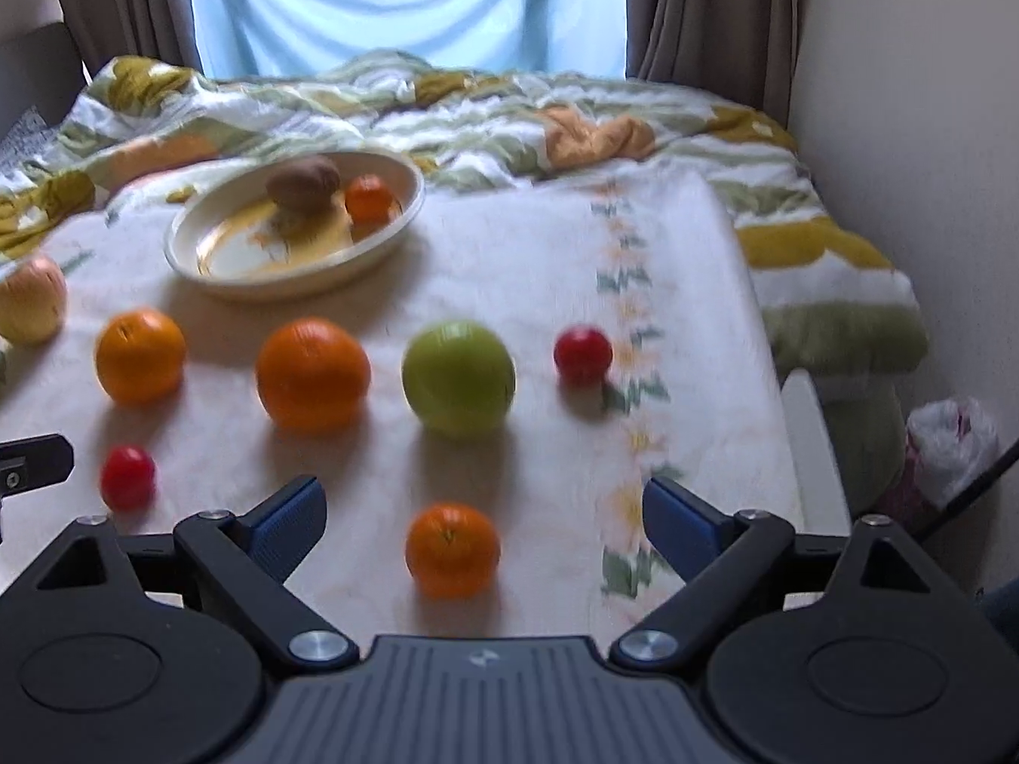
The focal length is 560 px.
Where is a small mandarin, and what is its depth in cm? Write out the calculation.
Pixel: (454, 550)
Opposite edges: (405, 552), (500, 552)
Apparent size = 500 − 405 = 95 px
Real size ≈ 3.5 cm
Depth = focal length × real size ÷ apparent size = 560 × 3.5 ÷ 95 = 20.6 cm
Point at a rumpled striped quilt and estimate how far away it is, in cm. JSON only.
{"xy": [474, 103], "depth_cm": 105.6}
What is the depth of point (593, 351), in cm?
27.2
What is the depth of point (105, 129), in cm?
97.1
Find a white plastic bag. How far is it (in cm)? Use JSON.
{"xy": [954, 448], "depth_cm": 50.7}
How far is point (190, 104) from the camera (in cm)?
91.9
